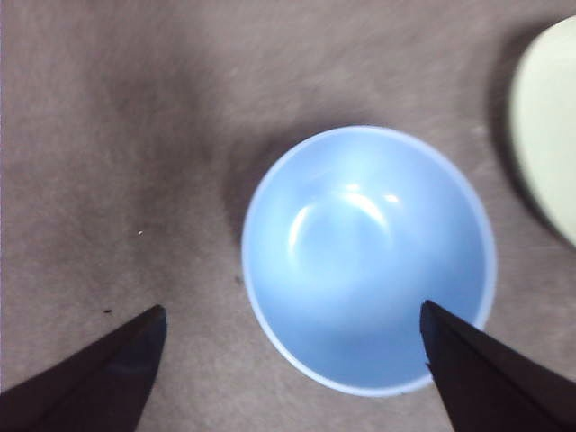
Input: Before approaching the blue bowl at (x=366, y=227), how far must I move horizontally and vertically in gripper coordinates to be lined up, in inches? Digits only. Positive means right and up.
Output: 1.8, -1.0
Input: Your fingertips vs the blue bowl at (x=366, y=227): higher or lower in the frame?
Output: lower
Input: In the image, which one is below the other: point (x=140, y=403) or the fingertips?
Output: point (x=140, y=403)
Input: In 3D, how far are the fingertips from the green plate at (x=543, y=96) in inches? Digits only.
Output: 11.4
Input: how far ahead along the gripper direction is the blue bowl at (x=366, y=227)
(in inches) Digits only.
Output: 5.4
